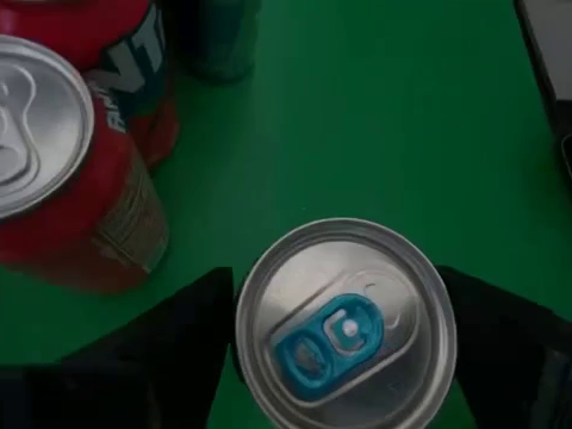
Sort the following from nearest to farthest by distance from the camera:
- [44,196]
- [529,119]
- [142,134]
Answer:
[44,196] → [142,134] → [529,119]

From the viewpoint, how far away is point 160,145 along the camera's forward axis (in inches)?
8.50

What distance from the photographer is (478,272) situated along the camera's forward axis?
24.3 centimetres

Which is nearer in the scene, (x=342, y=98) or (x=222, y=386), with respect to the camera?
(x=222, y=386)

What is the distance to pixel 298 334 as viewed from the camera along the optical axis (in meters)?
0.087

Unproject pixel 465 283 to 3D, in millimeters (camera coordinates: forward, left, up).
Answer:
(91, -43, -16)

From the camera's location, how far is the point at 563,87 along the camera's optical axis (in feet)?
0.981

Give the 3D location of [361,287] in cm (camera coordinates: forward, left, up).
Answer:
(9.3, -1.8, -1.8)

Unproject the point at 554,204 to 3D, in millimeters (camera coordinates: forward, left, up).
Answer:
(267, -190, 7)

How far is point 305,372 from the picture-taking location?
0.086 m

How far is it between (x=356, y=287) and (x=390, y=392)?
25 millimetres

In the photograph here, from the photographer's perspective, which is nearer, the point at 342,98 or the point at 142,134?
the point at 142,134

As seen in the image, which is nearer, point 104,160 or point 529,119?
point 104,160

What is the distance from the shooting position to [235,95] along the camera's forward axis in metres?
0.253

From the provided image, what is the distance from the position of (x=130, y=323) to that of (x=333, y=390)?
0.046 m

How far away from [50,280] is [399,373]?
5.18 inches

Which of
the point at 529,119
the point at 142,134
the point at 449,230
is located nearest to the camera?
the point at 142,134

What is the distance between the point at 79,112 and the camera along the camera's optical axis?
0.108m

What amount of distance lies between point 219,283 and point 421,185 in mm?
197

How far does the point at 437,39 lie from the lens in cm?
29.5

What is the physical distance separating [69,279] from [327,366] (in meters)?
0.111

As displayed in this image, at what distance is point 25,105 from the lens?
10.6 centimetres

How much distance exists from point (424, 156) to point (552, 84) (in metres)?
0.137
